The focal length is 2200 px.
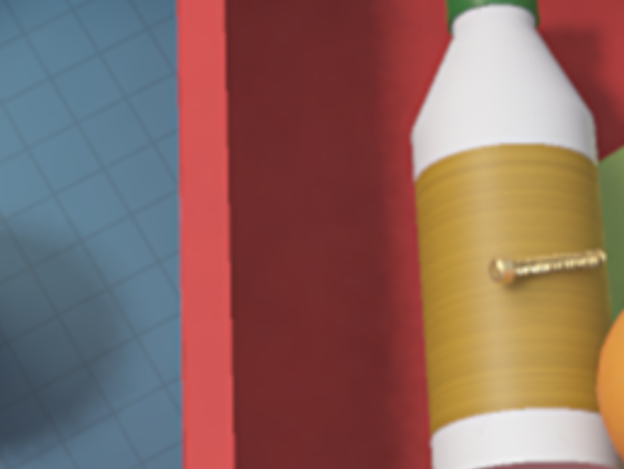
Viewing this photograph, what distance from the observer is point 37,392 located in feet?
2.363

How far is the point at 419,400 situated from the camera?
724 mm

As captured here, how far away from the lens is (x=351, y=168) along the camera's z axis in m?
0.750

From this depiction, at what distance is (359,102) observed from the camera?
0.758 metres
